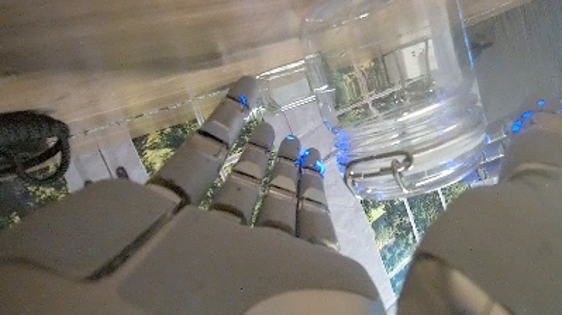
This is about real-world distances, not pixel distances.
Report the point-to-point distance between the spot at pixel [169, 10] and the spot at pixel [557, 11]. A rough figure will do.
About 184cm.
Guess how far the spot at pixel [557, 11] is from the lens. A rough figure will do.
About 128cm.
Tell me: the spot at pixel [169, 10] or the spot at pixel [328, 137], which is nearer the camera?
The spot at pixel [169, 10].
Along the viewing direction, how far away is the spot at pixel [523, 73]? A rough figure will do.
About 142cm.
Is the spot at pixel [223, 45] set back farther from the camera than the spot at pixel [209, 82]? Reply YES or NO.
NO.
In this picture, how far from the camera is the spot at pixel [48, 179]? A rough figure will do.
About 18cm.
